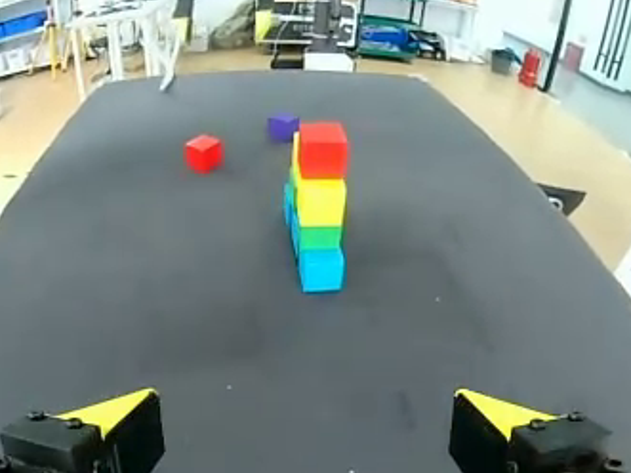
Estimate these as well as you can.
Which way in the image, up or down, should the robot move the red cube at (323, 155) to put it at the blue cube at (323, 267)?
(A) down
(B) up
A
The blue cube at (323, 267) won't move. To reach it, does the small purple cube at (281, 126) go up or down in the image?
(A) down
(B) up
A
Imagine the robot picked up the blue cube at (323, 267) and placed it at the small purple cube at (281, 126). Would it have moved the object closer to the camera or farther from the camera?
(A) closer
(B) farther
B
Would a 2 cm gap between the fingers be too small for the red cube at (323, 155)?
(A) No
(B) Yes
B
